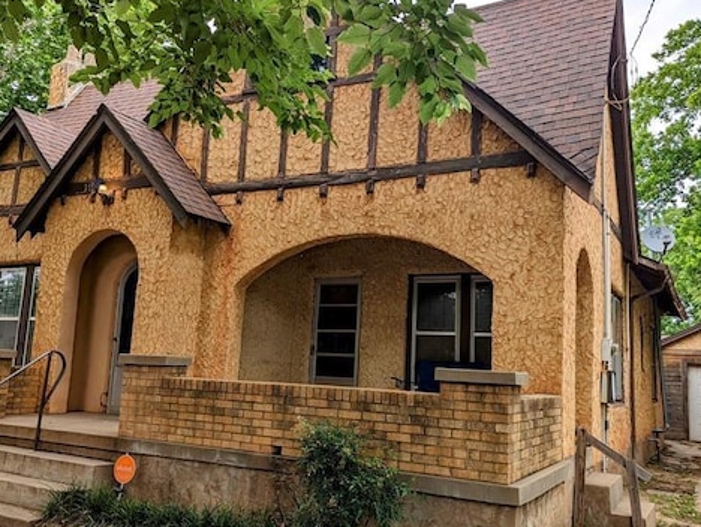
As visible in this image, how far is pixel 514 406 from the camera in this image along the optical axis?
5009mm

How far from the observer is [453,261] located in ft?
28.9

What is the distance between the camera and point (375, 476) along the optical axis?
5.08 m

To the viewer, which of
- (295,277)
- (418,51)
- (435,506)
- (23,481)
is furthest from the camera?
(295,277)

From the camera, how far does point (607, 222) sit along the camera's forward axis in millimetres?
8707

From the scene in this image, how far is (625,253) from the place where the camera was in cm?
1021

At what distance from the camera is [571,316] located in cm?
673

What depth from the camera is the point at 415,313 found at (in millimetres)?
9060

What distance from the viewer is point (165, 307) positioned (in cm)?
828

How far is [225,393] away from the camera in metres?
6.22

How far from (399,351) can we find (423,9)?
5999 mm

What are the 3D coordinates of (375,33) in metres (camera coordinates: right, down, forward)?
(0.15, -1.35, 3.65)

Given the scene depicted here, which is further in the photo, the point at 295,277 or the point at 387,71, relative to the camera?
the point at 295,277

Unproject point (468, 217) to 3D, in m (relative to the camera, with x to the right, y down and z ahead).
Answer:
(1.35, -0.52, 7.11)

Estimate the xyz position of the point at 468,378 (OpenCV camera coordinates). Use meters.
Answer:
(0.97, 0.95, 5.13)

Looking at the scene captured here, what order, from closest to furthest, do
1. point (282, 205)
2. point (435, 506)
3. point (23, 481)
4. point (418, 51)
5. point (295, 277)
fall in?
point (418, 51) → point (435, 506) → point (23, 481) → point (282, 205) → point (295, 277)

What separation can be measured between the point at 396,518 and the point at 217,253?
483 cm

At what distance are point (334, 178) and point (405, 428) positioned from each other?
377 centimetres

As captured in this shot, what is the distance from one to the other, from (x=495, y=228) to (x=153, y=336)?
4.63 metres

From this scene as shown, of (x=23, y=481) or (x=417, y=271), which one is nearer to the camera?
(x=23, y=481)

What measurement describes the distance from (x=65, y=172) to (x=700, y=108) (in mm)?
16606

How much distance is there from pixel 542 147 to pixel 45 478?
641 centimetres

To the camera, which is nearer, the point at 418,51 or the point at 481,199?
the point at 418,51
